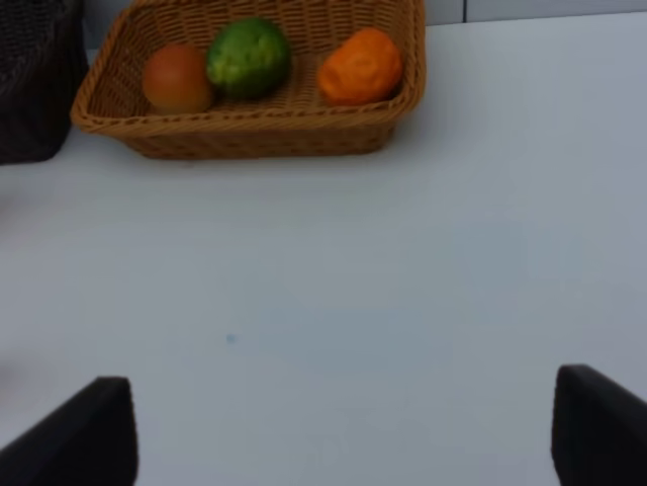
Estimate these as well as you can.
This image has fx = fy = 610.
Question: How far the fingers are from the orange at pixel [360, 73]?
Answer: 41.4 centimetres

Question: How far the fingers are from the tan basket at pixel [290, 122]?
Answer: 38.5 centimetres

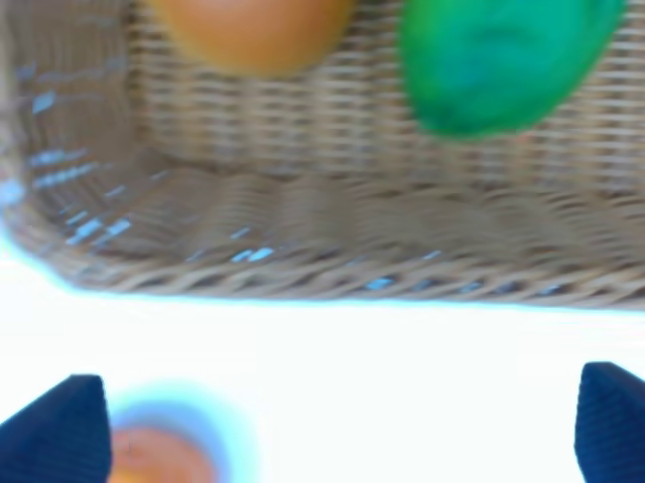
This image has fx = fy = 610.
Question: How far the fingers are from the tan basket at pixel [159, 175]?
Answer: 12.1 centimetres

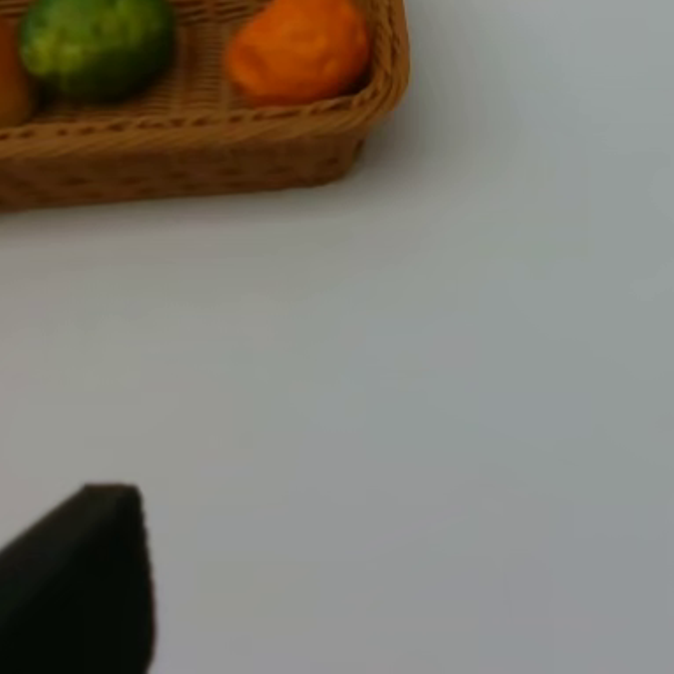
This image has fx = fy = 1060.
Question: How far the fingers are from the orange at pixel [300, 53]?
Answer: 42.5 centimetres

